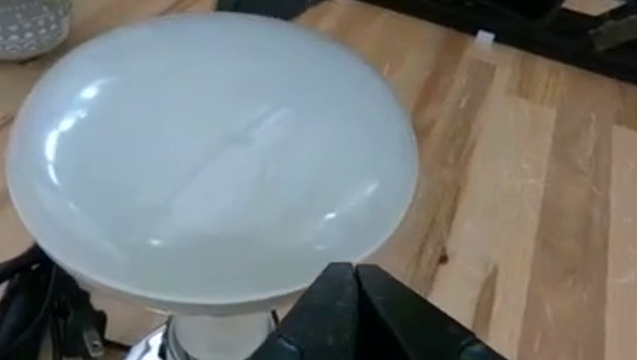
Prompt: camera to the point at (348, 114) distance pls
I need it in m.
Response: About 0.130 m.

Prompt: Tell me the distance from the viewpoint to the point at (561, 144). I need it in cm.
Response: About 44.3 cm from the camera.

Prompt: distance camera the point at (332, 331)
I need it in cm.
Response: I'd estimate 7.5 cm.

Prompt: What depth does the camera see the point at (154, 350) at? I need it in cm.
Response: The point at (154, 350) sits about 26.5 cm away.

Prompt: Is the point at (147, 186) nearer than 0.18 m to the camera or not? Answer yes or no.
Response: yes

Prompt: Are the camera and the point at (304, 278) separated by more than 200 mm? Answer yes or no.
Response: no

